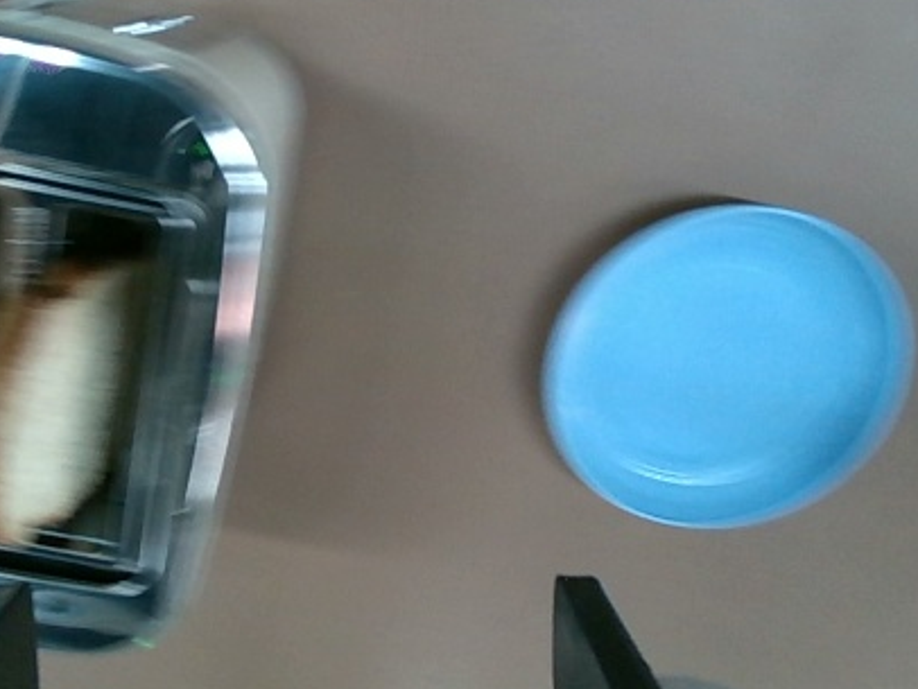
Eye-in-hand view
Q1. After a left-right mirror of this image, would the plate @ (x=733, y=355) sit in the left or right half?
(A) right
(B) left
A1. (B)

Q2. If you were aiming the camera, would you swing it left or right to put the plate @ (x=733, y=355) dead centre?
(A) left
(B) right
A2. (B)

